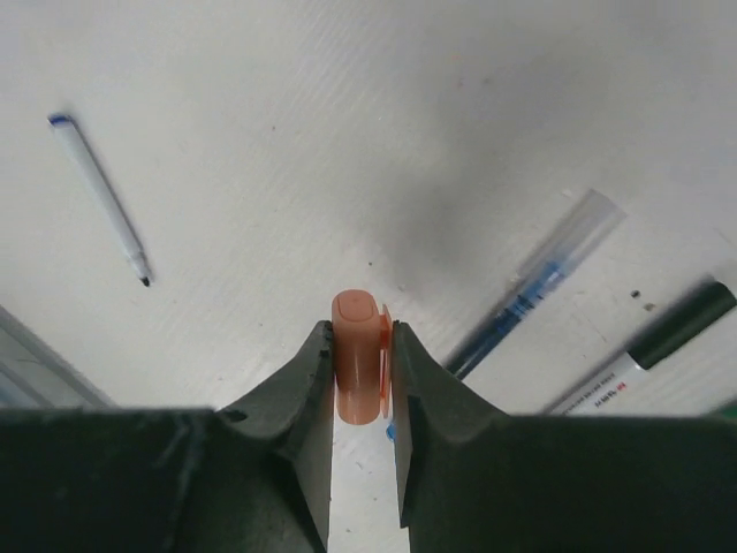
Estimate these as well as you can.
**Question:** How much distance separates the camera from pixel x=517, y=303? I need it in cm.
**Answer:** 18.3 cm

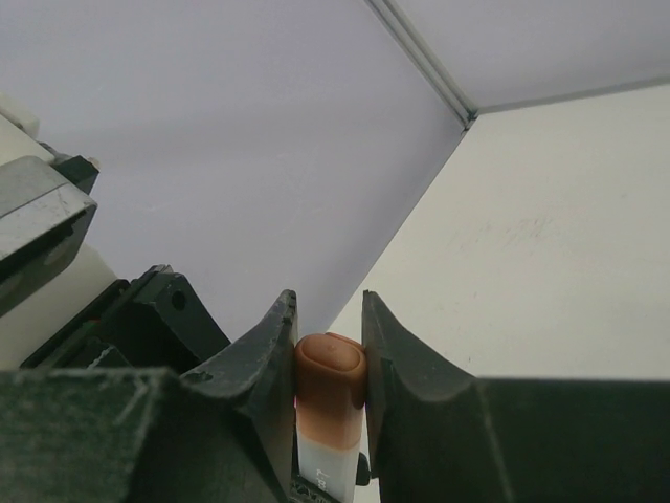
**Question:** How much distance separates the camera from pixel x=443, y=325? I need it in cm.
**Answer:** 52.6 cm

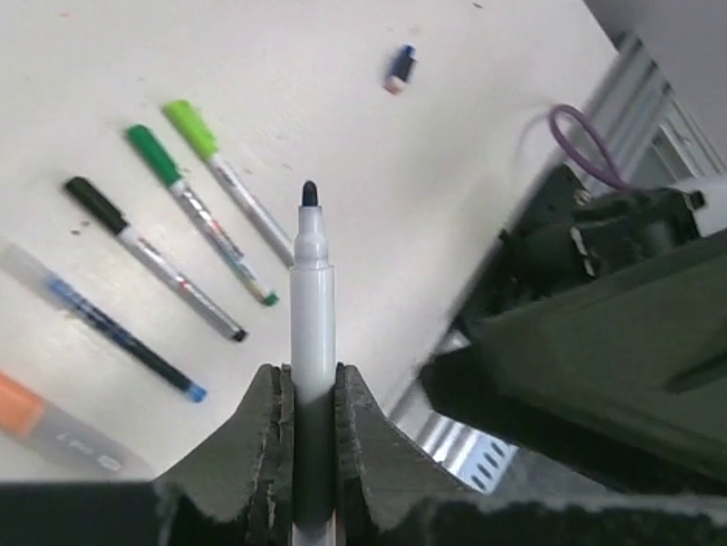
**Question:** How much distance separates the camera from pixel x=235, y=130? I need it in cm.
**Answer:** 40.8 cm

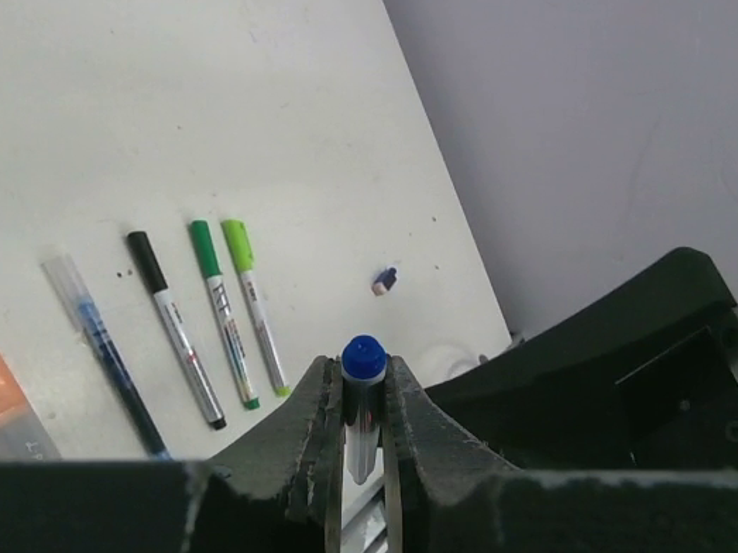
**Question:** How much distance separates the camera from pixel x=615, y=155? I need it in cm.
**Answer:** 68.3 cm

